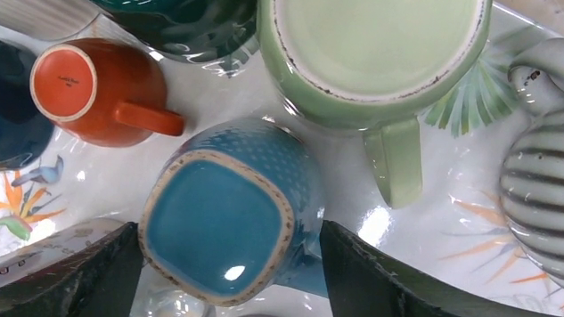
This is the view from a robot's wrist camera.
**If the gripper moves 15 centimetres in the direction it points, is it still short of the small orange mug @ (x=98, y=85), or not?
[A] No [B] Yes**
[A]

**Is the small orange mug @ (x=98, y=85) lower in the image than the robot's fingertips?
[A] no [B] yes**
[A]

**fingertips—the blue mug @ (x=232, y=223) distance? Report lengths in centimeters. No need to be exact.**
2 centimetres.

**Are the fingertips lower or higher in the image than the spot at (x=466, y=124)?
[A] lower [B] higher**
[A]

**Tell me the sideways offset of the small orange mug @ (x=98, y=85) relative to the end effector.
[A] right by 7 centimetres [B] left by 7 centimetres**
[B]

